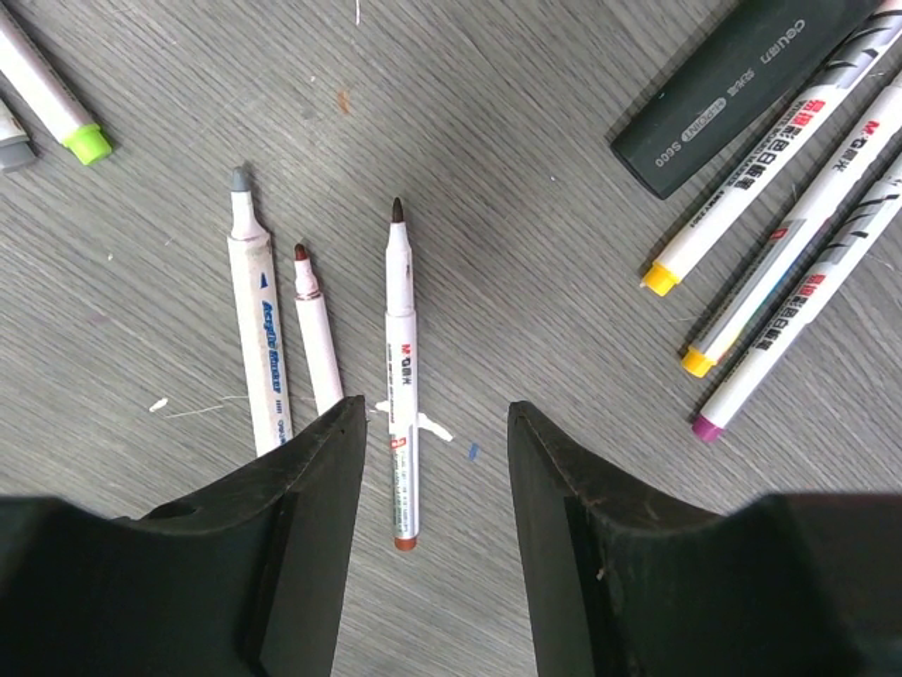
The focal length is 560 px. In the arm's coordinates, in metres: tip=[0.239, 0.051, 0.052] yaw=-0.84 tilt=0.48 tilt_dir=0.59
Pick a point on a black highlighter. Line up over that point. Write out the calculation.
Black highlighter: at (771, 43)
Spot straight below the gripper: (428, 346)
Gap right in the picture ≈ 0.090 m
Gap up in the picture ≈ 0.091 m
Picture right, in the arm's axes = (cos(yaw), sin(yaw)) = (cos(-0.84), sin(-0.84)) = (0.667, -0.745)
Picture up, in the arm's axes = (-sin(yaw), cos(yaw)) = (0.745, 0.667)
Move = gap right × picture right + gap up × picture up = 0.090 × (0.667, -0.745) + 0.091 × (0.745, 0.667) = (0.128, -0.006) m
Goal = tip + move = (0.239, 0.051) + (0.128, -0.006) = (0.367, 0.045) m
Length of the move = √(0.128² + (-0.006)²) = 0.128 m
Already lined up (within 0.02 m)? 0.128 ≥ 0.02, so no
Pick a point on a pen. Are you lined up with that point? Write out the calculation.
Pen: at (248, 240)
Spot straight below the gripper: (428, 346)
Gap right in the picture ≈ -0.052 m
Gap up in the picture ≈ 0.040 m
Picture right, in the arm's axes = (cos(yaw), sin(yaw)) = (cos(-0.84), sin(-0.84)) = (0.667, -0.745)
Picture up, in the arm's axes = (-sin(yaw), cos(yaw)) = (0.745, 0.667)
Move = gap right × picture right + gap up × picture up = -0.052 × (0.667, -0.745) + 0.040 × (0.745, 0.667) = (-0.005, 0.065) m
Goal = tip + move = (0.239, 0.051) + (-0.005, 0.065) = (0.234, 0.116) m
Length of the move = √((-0.005)² + 0.065²) = 0.065 m
Lined up (within 0.02 m)? 0.065 ≥ 0.02, so no
